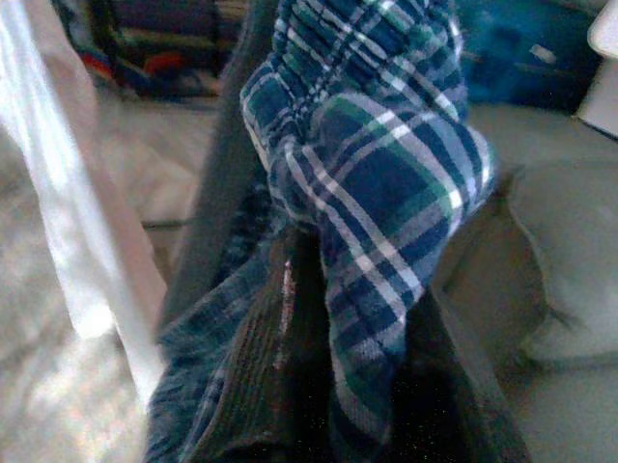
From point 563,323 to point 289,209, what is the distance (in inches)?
20.27

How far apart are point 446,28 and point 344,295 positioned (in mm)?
61

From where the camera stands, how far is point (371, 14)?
82 millimetres

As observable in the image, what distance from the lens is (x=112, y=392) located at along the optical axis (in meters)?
0.732

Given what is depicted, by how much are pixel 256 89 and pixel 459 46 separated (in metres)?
0.049

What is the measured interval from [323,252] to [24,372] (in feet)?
2.985

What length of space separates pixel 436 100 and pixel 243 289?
6.9 centimetres

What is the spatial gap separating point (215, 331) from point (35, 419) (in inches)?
31.19

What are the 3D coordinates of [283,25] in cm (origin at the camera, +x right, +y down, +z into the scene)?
(-0.7, -4.9, 9.5)

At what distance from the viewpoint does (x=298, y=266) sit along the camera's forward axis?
0.066 metres

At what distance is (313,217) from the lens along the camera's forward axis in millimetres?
67

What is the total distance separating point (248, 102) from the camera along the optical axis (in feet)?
0.335

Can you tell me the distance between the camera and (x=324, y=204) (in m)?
0.063

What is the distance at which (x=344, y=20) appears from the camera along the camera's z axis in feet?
0.278

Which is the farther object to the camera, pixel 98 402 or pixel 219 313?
pixel 98 402

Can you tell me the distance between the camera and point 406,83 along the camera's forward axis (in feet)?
0.269

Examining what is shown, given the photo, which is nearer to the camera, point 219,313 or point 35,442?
point 219,313

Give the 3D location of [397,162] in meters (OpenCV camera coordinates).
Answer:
(0.013, -0.010, 0.058)

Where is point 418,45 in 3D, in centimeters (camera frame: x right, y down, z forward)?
(2.3, -3.8, 8.1)

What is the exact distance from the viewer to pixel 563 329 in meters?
0.469

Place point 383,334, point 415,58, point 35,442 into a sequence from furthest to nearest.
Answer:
1. point 35,442
2. point 415,58
3. point 383,334

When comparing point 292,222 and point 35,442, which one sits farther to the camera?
point 35,442

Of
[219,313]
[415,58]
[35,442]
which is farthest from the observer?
[35,442]
